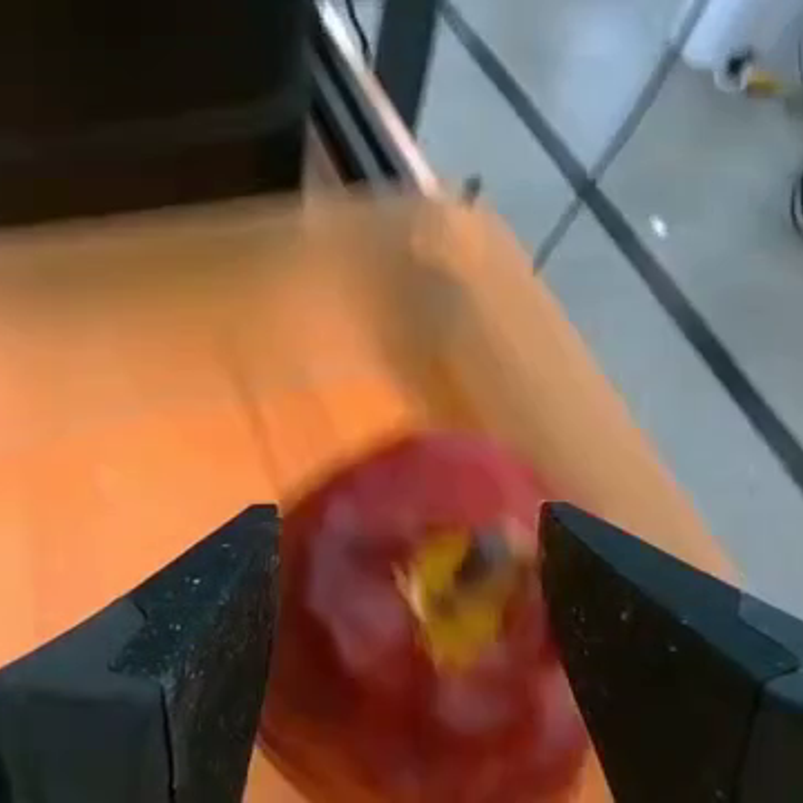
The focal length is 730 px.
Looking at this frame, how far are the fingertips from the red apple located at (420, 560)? Around 13 millimeters.
